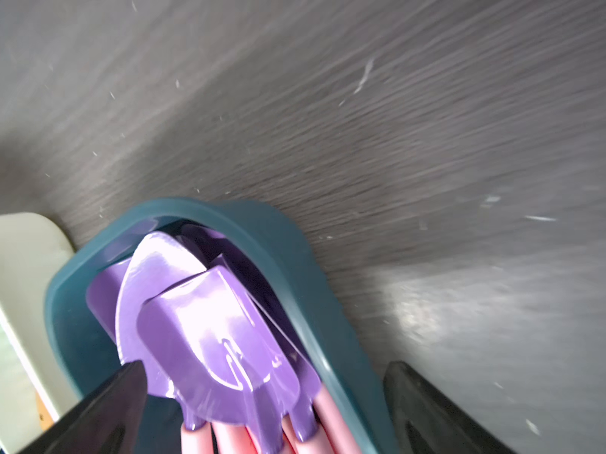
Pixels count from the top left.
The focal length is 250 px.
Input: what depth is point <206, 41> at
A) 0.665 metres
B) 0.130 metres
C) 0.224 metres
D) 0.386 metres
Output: B)
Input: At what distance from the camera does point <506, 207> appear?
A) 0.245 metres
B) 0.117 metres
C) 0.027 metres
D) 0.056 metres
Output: B)
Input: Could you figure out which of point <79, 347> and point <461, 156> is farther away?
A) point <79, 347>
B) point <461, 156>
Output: A)
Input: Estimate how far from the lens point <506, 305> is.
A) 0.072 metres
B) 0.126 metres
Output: B)
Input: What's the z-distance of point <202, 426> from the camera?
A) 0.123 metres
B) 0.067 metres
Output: A)
